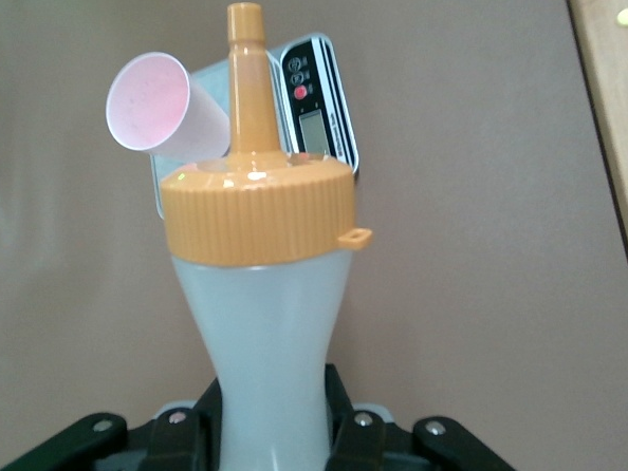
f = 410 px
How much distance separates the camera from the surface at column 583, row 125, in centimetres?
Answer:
32.3
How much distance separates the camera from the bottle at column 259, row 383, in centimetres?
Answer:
10.7
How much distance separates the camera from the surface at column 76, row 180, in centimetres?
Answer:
48.2
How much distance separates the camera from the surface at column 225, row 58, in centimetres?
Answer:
43.3
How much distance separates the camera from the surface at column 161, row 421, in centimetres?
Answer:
11.4
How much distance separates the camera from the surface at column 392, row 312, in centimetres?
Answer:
35.4
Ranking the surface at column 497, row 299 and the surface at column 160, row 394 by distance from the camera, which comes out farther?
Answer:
surface at column 160, row 394
